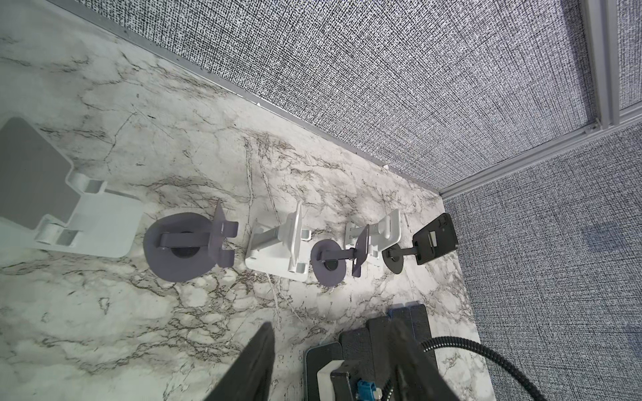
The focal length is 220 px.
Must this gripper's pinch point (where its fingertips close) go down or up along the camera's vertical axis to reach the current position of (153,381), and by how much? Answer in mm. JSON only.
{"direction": "down", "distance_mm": 121}

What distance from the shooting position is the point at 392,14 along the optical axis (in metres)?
0.38

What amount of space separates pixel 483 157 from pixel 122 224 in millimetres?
936

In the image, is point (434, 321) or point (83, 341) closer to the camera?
point (83, 341)

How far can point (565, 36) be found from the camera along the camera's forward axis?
44.1 centimetres

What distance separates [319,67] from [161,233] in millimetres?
388

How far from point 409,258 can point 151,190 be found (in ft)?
1.86

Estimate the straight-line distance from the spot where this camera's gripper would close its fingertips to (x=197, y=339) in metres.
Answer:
0.26

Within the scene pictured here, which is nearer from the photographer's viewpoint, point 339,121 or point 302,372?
point 302,372

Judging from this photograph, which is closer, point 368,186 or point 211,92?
point 211,92

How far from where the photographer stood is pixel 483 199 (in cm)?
84.2

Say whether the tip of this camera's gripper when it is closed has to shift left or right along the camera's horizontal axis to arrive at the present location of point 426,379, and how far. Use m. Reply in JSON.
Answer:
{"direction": "right", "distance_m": 0.027}

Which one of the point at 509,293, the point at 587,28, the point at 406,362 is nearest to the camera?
the point at 406,362

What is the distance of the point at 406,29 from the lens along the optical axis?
1.330 ft

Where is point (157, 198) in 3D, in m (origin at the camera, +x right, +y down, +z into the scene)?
(-0.224, -0.009, 0.291)

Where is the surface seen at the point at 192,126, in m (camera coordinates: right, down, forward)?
(-0.216, -0.116, 0.351)

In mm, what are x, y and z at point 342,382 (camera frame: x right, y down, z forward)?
(12, 169, 230)

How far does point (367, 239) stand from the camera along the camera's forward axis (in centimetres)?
34.6

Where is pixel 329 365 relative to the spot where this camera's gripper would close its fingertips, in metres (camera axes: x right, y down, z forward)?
(0.000, 0.117, 0.158)

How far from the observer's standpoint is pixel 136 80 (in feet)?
1.06

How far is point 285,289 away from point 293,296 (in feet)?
0.06

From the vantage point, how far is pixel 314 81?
0.48m

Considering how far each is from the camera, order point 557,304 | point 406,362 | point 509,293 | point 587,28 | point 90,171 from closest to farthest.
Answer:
1. point 406,362
2. point 90,171
3. point 587,28
4. point 557,304
5. point 509,293

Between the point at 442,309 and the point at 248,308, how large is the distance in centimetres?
54.9

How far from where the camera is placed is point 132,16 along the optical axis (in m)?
0.35

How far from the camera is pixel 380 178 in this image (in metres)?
0.65

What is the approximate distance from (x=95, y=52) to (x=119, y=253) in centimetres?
26.1
